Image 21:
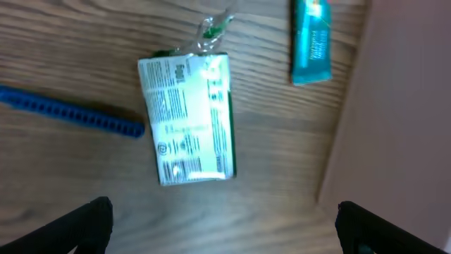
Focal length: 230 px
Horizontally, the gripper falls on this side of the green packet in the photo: left
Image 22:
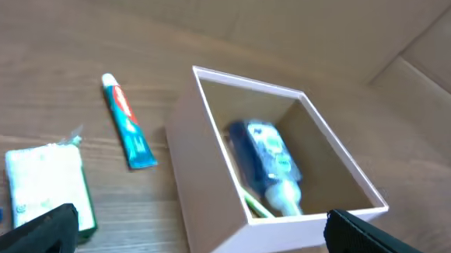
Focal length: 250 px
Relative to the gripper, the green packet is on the left.
